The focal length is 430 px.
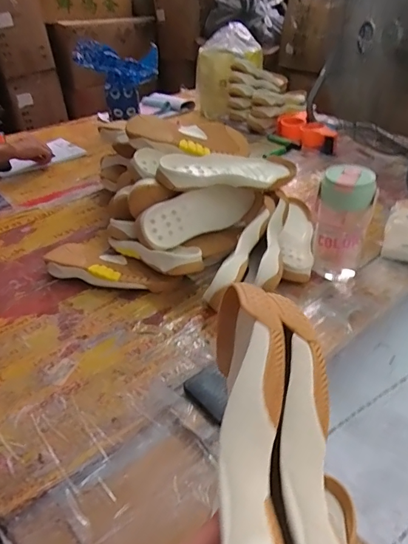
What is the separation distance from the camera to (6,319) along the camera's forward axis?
27.65 inches

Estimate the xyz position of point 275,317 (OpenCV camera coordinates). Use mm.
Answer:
(46, 29, 274)

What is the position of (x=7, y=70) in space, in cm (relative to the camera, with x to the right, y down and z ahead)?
(-110.3, -113.0, 242.1)

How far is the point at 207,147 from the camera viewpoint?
2.778ft

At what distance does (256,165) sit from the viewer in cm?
83.2

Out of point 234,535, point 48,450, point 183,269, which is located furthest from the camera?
point 183,269

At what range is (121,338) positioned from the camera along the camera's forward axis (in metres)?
0.658

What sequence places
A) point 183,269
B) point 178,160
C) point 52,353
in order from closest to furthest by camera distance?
point 52,353 → point 183,269 → point 178,160

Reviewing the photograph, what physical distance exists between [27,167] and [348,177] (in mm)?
964

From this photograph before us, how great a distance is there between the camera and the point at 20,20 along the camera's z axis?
238.0 cm

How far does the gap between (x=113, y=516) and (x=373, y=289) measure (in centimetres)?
51.2

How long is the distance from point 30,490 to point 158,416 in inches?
6.22

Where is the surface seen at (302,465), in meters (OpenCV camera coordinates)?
(0.051, 0.100, 0.224)

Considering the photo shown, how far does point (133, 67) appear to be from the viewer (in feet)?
4.690

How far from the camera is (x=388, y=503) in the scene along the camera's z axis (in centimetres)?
48.2

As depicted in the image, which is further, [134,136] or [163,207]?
[134,136]

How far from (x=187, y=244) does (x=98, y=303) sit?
0.613ft

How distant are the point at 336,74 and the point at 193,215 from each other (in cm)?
72.8

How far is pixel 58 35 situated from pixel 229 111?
1.464m

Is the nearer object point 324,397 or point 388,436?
point 324,397

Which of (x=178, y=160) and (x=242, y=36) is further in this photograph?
(x=242, y=36)

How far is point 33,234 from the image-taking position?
93.8 centimetres

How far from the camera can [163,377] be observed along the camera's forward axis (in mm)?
588
